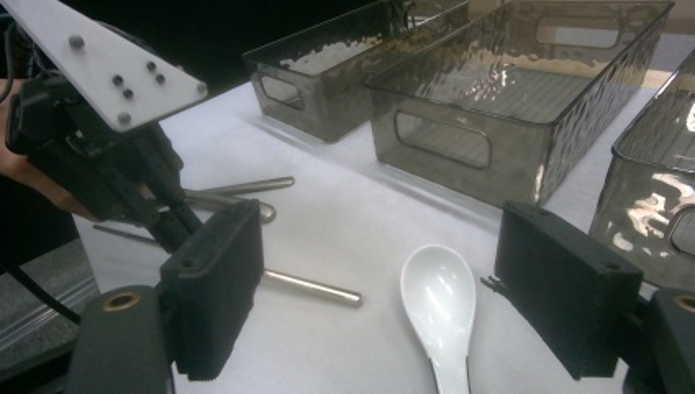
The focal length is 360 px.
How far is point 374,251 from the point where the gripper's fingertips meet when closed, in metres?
0.148

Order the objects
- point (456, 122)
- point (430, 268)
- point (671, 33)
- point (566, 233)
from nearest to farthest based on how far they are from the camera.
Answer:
point (566, 233) → point (430, 268) → point (456, 122) → point (671, 33)

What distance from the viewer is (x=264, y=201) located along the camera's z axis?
325 millimetres

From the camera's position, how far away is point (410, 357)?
19.3 centimetres

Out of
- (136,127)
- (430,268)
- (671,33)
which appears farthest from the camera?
(671,33)

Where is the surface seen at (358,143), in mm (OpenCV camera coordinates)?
(12, -56, 374)

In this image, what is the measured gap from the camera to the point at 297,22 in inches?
43.01

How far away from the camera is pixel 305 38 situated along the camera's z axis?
0.475 metres

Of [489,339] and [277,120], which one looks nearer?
[489,339]

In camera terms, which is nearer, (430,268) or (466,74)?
(430,268)

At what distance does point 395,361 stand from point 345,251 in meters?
0.089

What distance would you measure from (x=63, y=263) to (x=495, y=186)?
160.3cm

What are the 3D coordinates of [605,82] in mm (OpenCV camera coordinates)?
(187, -82, 255)

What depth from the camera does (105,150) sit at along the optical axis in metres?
0.208

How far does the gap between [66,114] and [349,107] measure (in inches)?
9.79

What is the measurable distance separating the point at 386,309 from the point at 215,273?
0.169 metres

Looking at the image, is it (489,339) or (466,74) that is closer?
(489,339)

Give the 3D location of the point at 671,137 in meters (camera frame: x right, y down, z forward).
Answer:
(0.266, -0.049, 0.290)

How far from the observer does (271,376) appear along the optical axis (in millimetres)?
198

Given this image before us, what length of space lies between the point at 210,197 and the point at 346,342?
197mm

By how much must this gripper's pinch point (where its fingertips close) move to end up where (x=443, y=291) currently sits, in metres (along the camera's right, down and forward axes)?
(0.049, 0.050, 0.101)

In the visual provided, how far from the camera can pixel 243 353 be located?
0.695 ft

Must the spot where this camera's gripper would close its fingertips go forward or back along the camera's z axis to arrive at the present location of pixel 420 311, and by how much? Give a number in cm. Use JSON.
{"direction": "forward", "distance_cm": 9.1}

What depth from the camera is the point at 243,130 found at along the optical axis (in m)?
0.445

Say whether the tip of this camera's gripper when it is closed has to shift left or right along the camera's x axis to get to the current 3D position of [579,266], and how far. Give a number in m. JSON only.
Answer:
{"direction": "right", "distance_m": 0.038}

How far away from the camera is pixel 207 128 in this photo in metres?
0.465

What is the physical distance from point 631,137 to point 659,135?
0.369 ft
